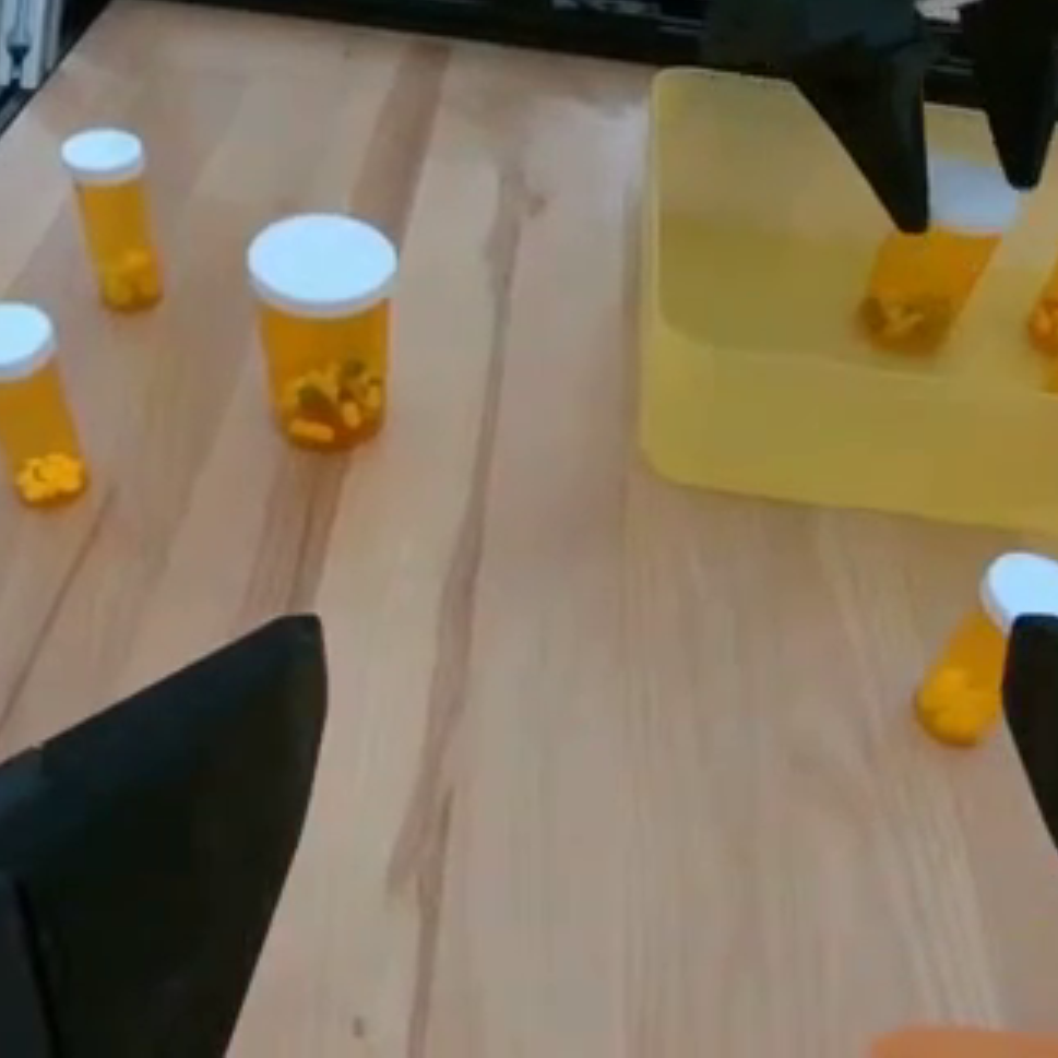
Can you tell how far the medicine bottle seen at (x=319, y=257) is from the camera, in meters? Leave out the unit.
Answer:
0.323
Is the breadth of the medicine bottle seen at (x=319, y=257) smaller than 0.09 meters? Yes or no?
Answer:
Yes.
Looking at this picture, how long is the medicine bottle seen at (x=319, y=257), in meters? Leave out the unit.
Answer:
0.077
